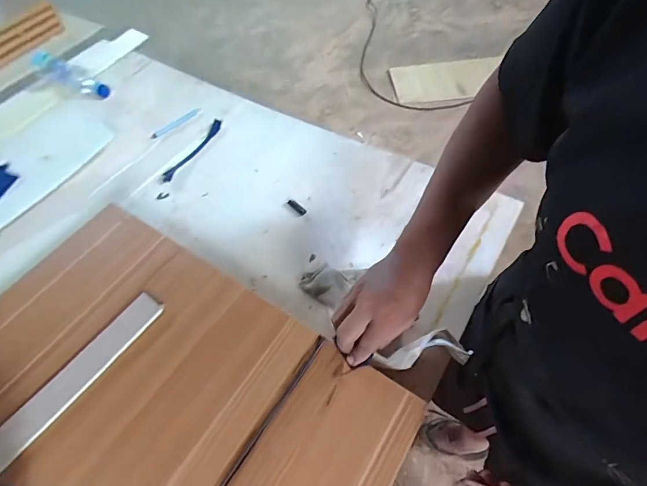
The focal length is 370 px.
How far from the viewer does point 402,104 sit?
2.56 meters

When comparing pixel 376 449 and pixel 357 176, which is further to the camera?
pixel 357 176

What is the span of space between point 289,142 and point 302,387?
0.58 m

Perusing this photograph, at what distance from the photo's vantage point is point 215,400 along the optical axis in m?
0.48

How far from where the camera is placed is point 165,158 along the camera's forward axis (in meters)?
0.91

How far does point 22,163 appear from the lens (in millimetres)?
910

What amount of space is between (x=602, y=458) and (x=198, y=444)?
0.41 metres

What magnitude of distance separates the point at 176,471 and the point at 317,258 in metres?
0.38

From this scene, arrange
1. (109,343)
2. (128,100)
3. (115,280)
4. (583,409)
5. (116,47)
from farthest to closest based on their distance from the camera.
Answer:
(116,47)
(128,100)
(115,280)
(109,343)
(583,409)

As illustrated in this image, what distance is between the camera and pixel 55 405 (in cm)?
48.1

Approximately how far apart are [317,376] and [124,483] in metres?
0.25

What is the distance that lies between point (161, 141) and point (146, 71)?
0.33 m

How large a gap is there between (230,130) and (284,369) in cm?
63.5

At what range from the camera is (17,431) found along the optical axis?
1.501ft

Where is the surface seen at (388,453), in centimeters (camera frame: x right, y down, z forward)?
(7.4, 23.9, 42.3)

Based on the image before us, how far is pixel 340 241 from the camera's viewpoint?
699mm

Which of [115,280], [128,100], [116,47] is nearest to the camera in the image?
[115,280]

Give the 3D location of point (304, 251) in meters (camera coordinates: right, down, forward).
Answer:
(-0.036, 0.017, 0.704)

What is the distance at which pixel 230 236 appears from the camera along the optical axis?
2.472 ft

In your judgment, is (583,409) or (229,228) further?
(229,228)

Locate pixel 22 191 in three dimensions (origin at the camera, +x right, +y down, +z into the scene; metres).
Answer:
(-0.680, -0.116, 0.840)

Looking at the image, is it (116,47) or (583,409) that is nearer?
(583,409)

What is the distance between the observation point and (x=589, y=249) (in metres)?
0.22
